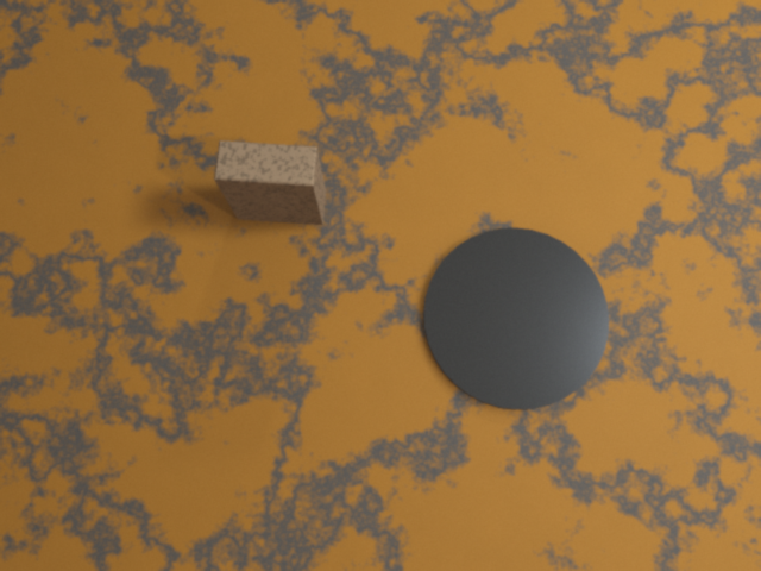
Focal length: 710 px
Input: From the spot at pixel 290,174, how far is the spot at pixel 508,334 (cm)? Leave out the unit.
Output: 14.9
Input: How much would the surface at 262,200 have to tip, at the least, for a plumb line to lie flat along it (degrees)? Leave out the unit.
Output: 0
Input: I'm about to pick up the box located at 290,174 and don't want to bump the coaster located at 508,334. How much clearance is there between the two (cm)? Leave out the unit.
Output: 7.1
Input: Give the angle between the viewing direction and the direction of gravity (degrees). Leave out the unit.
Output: 14
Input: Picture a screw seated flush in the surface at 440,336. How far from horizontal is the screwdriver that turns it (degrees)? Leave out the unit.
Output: 90
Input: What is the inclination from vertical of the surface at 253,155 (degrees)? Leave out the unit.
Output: 90
